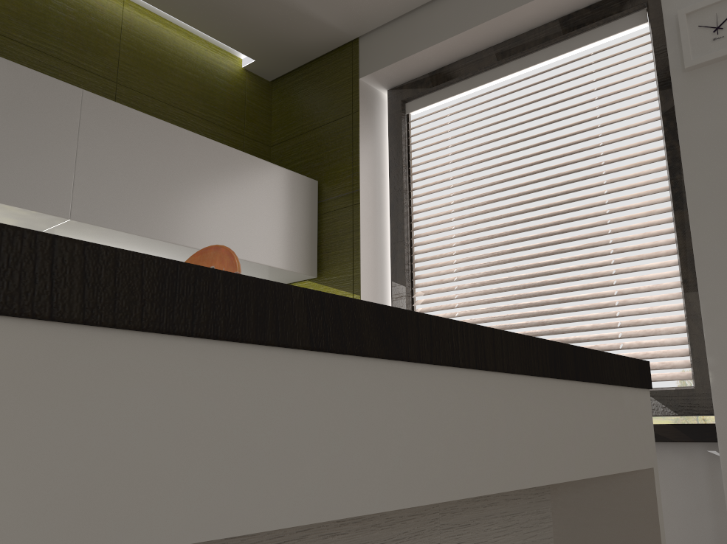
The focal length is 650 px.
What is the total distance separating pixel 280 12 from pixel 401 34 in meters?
0.50

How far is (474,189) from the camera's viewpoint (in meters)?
2.56

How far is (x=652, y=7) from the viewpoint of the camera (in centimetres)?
218

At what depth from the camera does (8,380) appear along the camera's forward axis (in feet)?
1.24

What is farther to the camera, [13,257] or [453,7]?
[453,7]

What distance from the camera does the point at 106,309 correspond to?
42 cm

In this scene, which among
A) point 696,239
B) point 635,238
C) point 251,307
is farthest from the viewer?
point 635,238

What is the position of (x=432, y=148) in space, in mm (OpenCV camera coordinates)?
(1262, -2273, 12027)

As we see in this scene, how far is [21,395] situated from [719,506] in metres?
1.79

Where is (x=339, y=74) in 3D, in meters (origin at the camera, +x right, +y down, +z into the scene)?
(-0.10, -0.88, 2.90)

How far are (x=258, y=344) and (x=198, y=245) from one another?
1.87 m

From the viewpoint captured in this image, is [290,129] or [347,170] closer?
[347,170]

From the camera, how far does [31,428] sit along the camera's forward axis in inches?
15.0

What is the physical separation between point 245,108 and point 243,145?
0.18 meters

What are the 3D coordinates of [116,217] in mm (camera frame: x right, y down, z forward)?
(-785, -175, 2089)

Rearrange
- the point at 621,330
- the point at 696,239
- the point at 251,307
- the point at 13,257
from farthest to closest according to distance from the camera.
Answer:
the point at 621,330
the point at 696,239
the point at 251,307
the point at 13,257

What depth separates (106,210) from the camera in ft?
6.77

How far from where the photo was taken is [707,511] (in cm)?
169

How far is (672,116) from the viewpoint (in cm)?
208

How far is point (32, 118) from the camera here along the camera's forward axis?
6.33 ft

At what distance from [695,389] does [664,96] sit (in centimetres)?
93

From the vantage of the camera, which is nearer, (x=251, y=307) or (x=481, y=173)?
(x=251, y=307)

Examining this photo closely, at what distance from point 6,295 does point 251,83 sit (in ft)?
9.48
